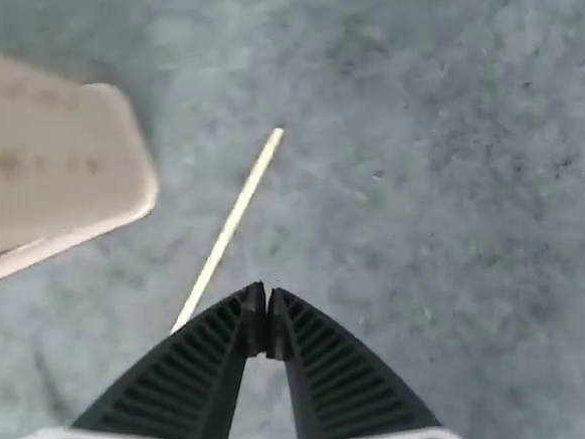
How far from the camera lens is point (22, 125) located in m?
0.168

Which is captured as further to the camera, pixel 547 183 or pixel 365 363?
pixel 547 183

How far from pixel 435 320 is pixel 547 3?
156 millimetres

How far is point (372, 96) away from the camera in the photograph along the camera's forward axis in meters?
0.224

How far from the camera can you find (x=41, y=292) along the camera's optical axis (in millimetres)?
262

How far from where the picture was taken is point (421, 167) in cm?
22.3

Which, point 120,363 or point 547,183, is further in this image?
point 120,363

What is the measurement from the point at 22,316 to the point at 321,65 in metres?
0.219

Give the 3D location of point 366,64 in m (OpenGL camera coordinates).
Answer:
(0.036, 0.076, -0.224)

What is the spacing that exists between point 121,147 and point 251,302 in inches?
5.78

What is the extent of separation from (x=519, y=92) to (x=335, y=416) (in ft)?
0.617

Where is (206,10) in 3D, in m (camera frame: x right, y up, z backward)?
(-0.044, 0.107, -0.235)

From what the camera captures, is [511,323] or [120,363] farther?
[120,363]

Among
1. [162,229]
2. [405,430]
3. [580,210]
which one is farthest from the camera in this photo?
[162,229]

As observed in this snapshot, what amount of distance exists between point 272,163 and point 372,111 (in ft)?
0.185

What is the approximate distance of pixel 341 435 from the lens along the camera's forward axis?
0.261ft

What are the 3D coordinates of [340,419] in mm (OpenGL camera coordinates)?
(9, -37, -83)

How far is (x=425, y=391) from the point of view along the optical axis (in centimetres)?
23.0

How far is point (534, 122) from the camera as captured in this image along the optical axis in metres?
0.212

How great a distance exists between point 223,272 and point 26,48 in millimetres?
164

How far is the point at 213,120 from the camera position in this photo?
9.36 inches

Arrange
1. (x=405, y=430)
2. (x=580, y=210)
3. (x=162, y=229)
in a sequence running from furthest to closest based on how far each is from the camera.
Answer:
(x=162, y=229) > (x=580, y=210) > (x=405, y=430)

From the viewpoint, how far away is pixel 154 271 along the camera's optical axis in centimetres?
25.0
